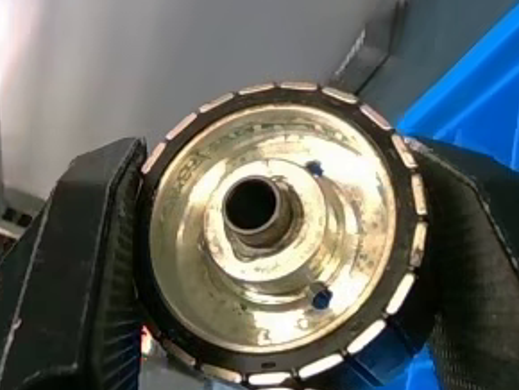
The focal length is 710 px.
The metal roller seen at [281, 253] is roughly 3.5 cm across.
